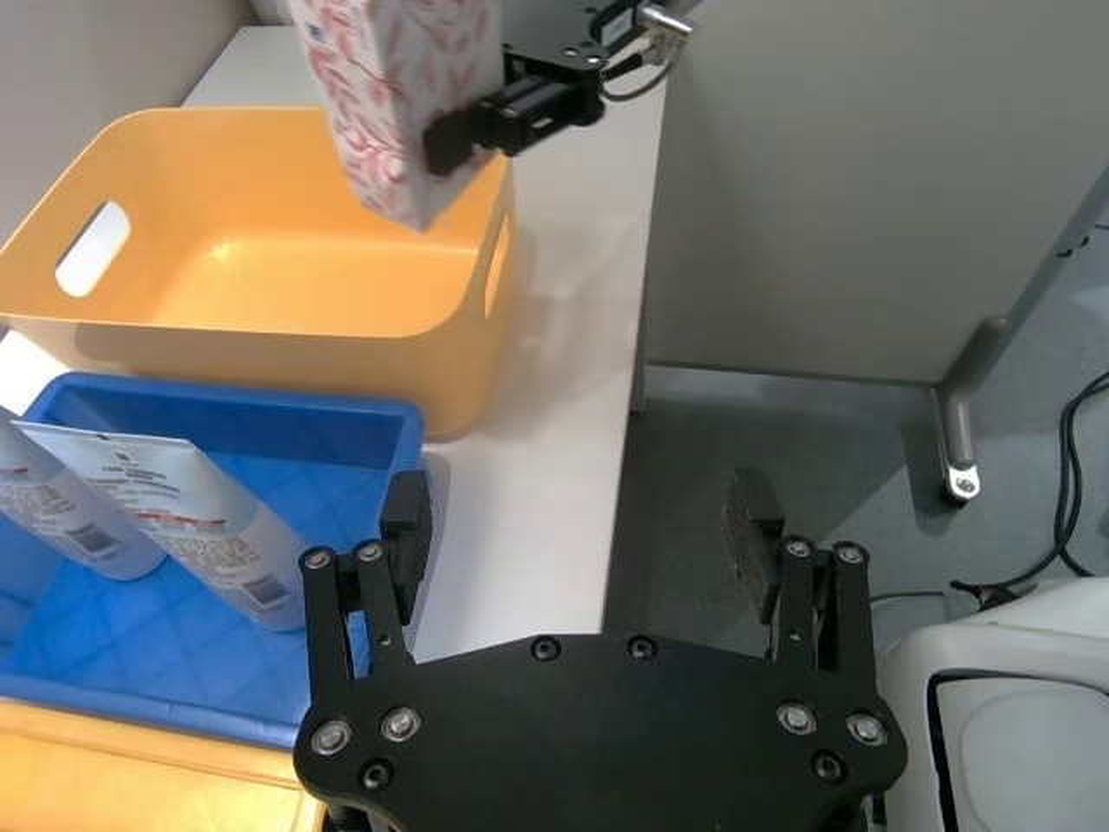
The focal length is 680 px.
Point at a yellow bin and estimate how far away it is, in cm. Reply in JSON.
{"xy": [262, 293], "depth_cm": 49.7}
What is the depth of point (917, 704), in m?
0.73
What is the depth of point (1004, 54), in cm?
77.3
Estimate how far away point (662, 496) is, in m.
1.31
